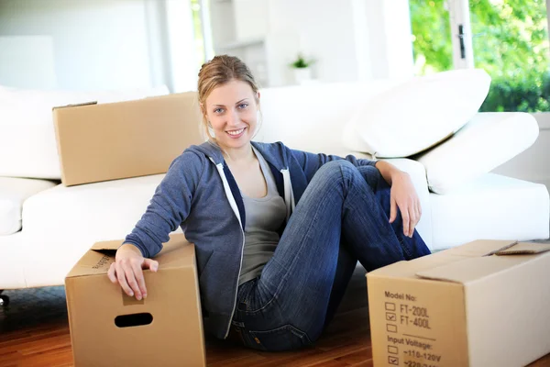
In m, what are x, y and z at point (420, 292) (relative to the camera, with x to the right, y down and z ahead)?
(0.27, 0.20, 1.30)

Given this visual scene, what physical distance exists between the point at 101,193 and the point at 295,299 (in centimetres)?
80

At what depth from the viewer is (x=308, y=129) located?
257 cm

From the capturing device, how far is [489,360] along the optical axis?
130cm

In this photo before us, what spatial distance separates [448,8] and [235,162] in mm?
2911

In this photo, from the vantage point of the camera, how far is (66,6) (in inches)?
278

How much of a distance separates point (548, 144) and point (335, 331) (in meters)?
2.32

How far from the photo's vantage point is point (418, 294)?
1309 mm

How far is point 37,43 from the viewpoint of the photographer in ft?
22.7

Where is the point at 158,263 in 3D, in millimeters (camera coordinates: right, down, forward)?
(-241, 166, 1436)

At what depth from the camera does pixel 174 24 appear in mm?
7367

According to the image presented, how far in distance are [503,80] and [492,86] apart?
88 millimetres

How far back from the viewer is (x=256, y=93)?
180 centimetres

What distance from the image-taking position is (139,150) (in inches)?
90.0

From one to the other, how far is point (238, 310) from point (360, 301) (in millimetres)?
667

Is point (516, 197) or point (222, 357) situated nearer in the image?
point (222, 357)

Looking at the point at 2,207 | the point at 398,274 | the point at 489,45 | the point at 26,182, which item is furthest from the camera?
the point at 489,45

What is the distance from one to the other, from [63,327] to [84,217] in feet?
1.28

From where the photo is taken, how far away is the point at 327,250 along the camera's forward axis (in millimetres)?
1595

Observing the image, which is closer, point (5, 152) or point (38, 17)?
point (5, 152)

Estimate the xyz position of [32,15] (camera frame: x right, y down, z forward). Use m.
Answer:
(-2.41, -1.67, 6.91)

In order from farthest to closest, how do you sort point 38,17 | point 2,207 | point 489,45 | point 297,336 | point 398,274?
1. point 38,17
2. point 489,45
3. point 2,207
4. point 297,336
5. point 398,274

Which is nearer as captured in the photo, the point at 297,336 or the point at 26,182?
the point at 297,336
